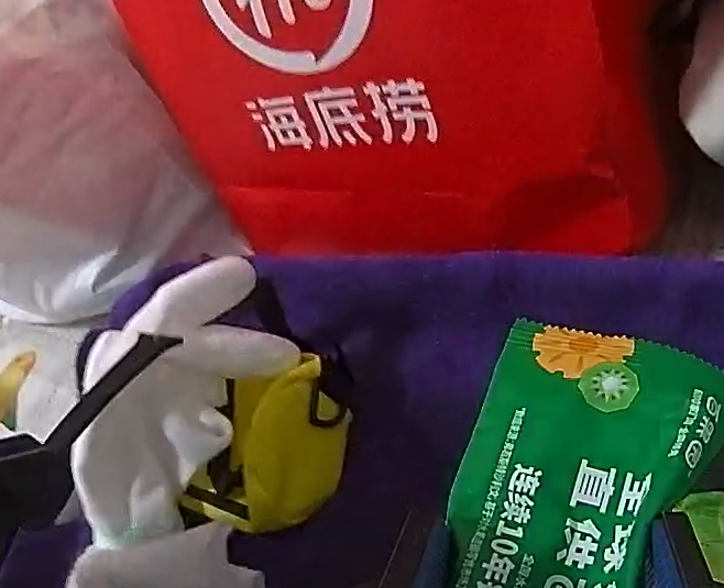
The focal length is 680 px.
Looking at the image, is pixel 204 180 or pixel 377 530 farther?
pixel 204 180

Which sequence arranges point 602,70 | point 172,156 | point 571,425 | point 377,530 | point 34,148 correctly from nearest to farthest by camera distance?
point 571,425
point 602,70
point 377,530
point 34,148
point 172,156

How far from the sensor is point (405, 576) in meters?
0.096

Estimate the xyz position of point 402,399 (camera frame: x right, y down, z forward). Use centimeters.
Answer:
(1.5, 4.1, 26.4)

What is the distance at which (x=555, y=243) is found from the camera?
26.2 cm

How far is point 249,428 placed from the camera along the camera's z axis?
9.54 inches

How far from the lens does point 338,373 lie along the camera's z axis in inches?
10.33

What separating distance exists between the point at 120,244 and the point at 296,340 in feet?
0.508

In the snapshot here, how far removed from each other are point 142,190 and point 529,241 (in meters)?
0.223

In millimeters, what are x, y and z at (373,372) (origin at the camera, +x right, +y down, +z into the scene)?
(5, 32, 279)

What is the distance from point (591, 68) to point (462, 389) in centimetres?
12.7

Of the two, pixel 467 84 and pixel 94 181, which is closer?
pixel 467 84

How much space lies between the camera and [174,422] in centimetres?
24.4

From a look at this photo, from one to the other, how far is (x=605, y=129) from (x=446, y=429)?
0.404 feet

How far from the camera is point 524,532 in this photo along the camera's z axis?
0.114 metres

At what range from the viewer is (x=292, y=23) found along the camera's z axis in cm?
24.9

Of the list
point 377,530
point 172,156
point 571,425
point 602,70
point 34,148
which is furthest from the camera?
point 172,156

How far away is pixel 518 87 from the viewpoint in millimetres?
223

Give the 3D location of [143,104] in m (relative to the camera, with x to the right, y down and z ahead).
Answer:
(-0.130, -0.108, 0.369)

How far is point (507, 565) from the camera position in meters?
0.111

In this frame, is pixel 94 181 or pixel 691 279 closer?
pixel 691 279

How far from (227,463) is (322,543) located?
1.80 inches

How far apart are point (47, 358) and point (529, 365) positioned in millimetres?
374
